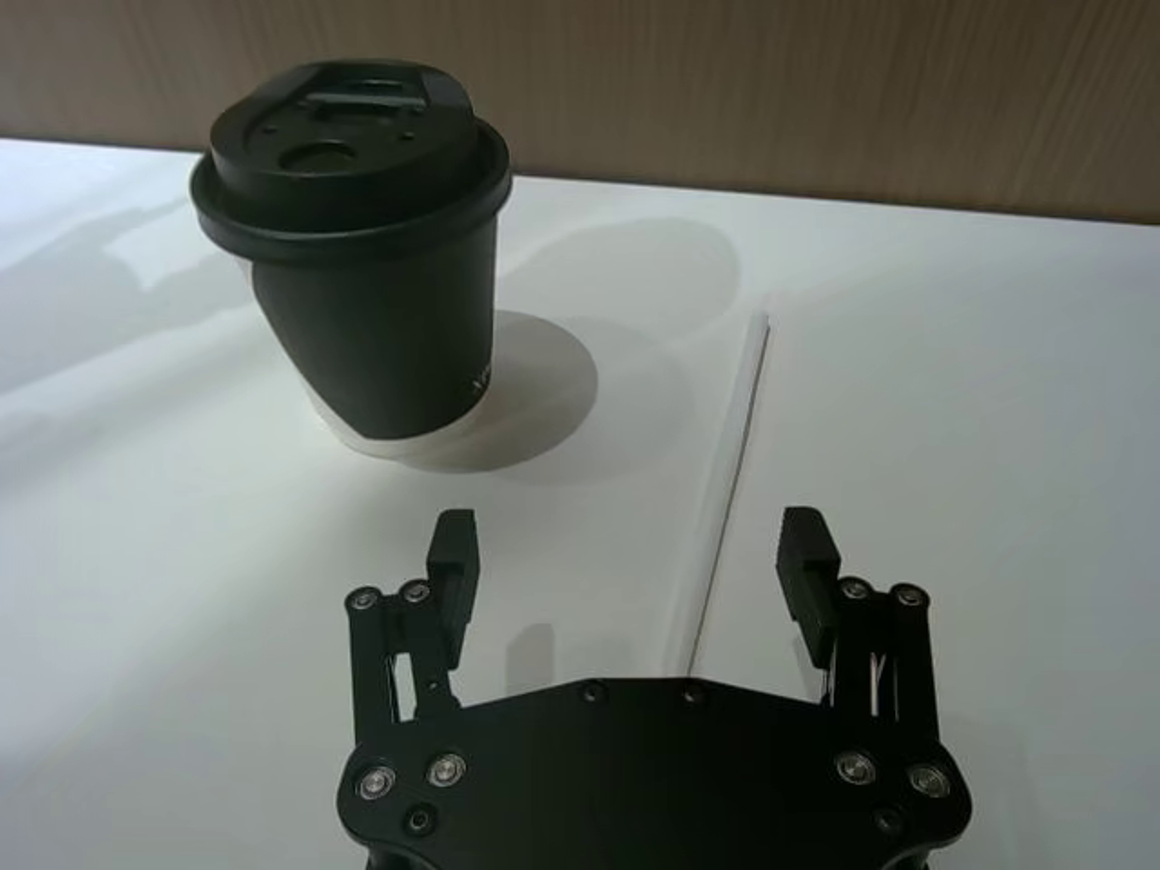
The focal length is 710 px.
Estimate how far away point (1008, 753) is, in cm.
18.4
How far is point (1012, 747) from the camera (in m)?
0.18
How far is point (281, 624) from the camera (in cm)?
20.9
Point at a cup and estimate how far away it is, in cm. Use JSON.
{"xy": [356, 180], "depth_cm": 17.7}
